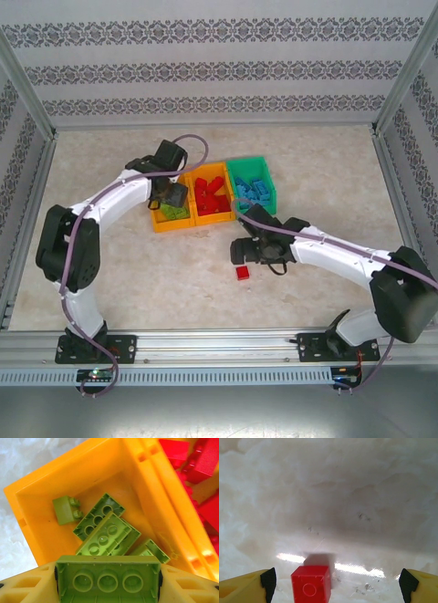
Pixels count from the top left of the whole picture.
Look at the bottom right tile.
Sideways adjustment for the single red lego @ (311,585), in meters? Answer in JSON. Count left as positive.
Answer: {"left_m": 0.024}
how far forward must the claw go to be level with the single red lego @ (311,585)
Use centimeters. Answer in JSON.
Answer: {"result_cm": 2.5}
